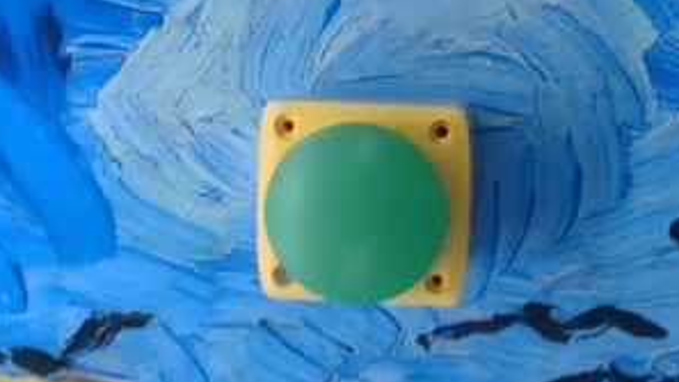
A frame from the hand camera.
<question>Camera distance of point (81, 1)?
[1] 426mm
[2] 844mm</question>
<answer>[1]</answer>
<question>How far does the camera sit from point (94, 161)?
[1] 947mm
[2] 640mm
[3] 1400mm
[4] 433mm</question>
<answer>[4]</answer>
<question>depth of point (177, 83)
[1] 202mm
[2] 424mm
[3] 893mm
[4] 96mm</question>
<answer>[2]</answer>
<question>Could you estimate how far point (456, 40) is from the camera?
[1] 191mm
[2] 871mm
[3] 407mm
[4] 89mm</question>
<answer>[3]</answer>
